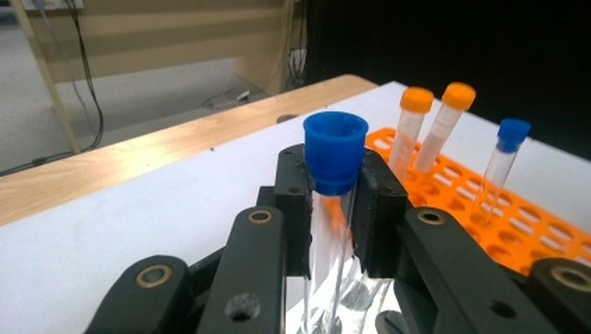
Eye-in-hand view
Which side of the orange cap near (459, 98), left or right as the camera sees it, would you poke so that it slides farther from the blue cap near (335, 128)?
left
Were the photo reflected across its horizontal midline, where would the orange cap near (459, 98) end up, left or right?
right
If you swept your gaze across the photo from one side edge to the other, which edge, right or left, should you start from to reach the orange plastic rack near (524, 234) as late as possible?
left
